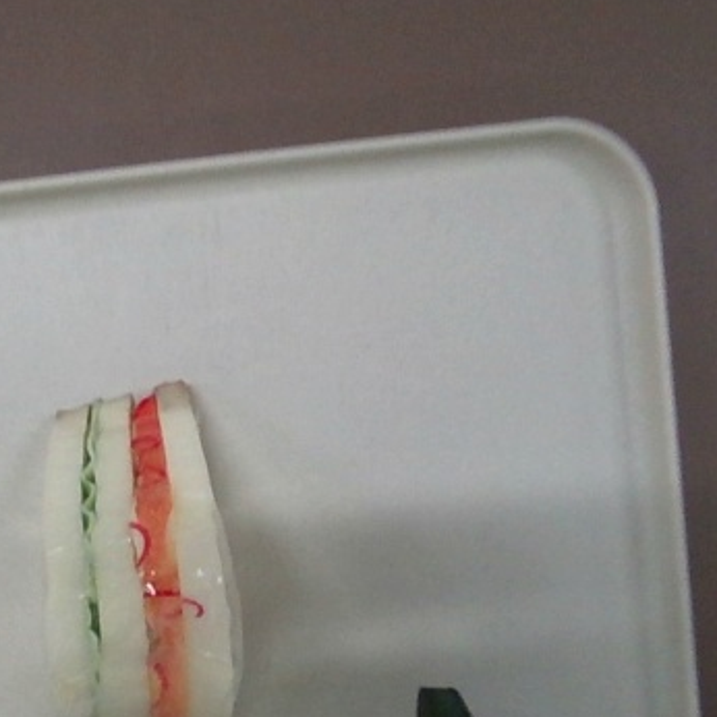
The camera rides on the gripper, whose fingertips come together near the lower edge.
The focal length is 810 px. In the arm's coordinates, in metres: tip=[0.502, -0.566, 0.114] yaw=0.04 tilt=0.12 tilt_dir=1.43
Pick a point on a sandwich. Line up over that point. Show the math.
Sandwich: at (141, 641)
Going straight down, the gripper lands at: (194, 636)
Error right in the picture ~ -0.014 m
Error up in the picture ~ 0.000 m
Picture right, in the arm's axes = (cos(yaw), sin(yaw)) = (cos(0.04), sin(0.04)) = (0.999, 0.040)
Picture up, in the arm's axes = (-sin(yaw), cos(yaw)) = (-0.040, 0.999)
Move = error right * picture right + error up * picture up = -0.014 * (0.999, 0.040) + 0.000 * (-0.040, 0.999) = (-0.014, -0.001) m
Target = tip + move = (0.502, -0.566) + (-0.014, -0.001) = (0.488, -0.567) m
Distance to move = sqrt((-0.014)**2 + (-0.001)**2) = 0.014 m
Lined up before moving (within 0.02 m)? 0.014 < 0.02, so yes
